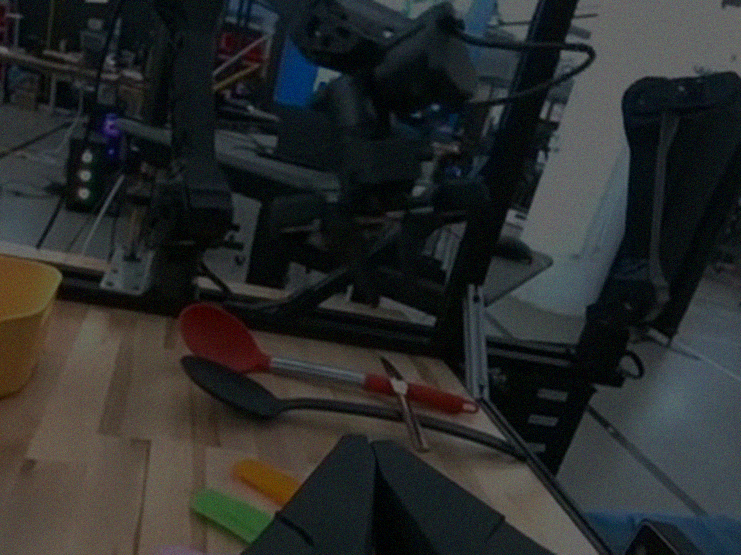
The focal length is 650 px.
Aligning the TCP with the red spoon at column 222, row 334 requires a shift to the left.
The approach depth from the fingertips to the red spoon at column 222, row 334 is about 42.0 cm.
